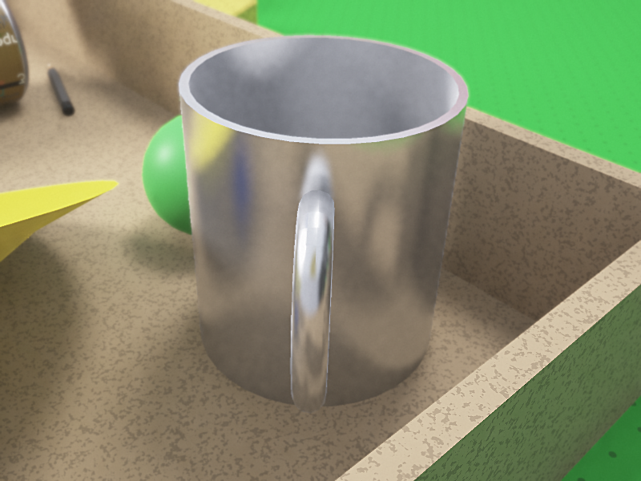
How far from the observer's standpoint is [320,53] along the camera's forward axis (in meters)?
0.259

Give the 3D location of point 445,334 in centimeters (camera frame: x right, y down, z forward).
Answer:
(4.9, 3.7, 27.2)

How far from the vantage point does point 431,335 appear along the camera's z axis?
272mm

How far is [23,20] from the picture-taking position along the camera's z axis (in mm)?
562

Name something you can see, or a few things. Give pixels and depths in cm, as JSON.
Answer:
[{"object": "mug", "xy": [318, 177], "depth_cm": 18.9}]

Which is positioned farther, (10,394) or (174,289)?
(174,289)

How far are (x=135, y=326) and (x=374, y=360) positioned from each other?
98mm

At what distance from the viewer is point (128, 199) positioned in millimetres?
350

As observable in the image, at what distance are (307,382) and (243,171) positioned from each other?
61 millimetres

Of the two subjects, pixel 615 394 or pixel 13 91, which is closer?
pixel 615 394

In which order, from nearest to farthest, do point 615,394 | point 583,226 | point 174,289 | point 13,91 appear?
point 615,394, point 583,226, point 174,289, point 13,91

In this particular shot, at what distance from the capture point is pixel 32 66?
49.7 centimetres

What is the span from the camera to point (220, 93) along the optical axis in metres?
0.247

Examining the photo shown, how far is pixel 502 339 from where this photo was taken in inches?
10.67

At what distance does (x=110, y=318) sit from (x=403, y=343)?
0.386 ft

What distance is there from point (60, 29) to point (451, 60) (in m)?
0.298

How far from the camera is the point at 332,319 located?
21.8 centimetres

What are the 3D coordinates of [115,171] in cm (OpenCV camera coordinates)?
(-11.0, -3.7, 37.3)
